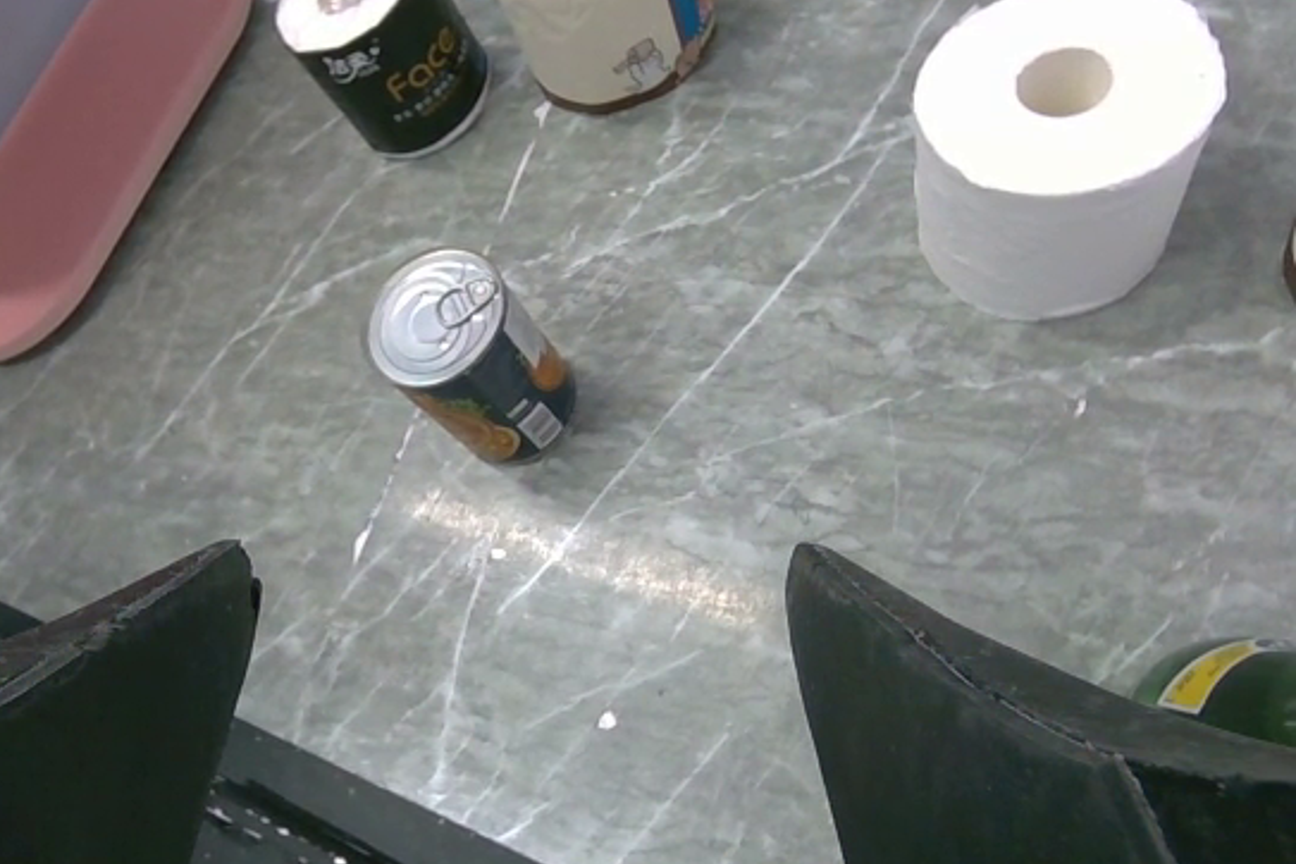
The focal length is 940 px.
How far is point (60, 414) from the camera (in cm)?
67.0
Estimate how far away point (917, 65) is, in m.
0.523
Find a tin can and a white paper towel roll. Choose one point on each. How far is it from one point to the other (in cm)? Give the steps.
Tin can: at (454, 342), depth ~ 43.3 cm
White paper towel roll: at (1070, 99), depth ~ 39.4 cm
Gap in the image plane ~ 28.3 cm
Depth gap = 43.3 - 39.4 = 3.9 cm
Distance = sqrt(gap in the image plane**2 + depth gap**2) = sqrt(28.3**2 + 3.9**2) = 28.6 cm
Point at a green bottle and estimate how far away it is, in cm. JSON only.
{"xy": [1235, 683], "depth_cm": 26.5}
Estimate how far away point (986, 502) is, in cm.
42.8
